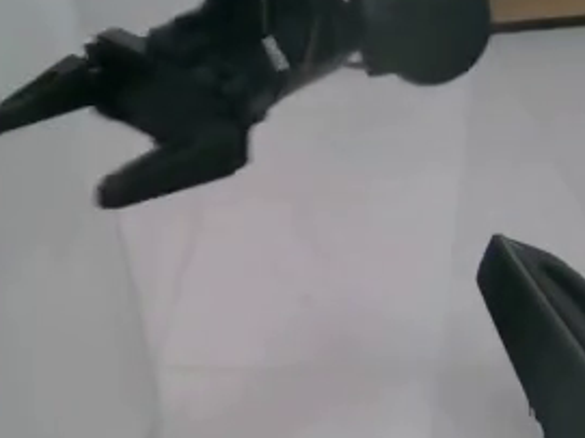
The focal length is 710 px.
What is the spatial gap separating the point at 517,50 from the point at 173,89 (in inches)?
76.28

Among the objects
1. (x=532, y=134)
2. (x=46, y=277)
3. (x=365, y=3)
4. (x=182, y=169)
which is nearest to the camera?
(x=182, y=169)

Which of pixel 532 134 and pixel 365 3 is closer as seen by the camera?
pixel 365 3

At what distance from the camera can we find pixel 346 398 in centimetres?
105.8

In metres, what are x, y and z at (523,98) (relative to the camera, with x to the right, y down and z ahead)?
(0.563, -0.295, 1.919)

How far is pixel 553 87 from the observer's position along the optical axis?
197.4 cm

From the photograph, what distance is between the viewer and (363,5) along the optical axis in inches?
17.32

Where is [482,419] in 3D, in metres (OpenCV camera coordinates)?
(0.266, 0.288, 1.032)

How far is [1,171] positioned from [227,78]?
24.1 centimetres

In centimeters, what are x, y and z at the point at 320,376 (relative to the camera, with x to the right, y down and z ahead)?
(4.1, 24.4, 109.1)

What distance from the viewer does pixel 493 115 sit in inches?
72.53

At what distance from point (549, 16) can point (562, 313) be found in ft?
7.363

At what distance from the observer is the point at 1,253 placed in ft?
1.666

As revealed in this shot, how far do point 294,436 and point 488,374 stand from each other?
32.1 cm

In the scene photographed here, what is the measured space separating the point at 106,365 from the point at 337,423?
1.335 feet

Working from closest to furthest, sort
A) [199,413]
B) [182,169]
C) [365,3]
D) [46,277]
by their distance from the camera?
[182,169] < [365,3] < [46,277] < [199,413]

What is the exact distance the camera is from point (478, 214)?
147.4cm

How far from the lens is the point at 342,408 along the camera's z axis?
1.038m

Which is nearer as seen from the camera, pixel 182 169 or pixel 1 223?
pixel 182 169

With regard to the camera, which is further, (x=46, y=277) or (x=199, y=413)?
(x=199, y=413)

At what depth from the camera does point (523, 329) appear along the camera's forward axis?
11.9cm

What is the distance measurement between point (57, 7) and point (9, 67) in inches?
5.02

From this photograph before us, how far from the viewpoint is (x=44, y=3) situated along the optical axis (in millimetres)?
642
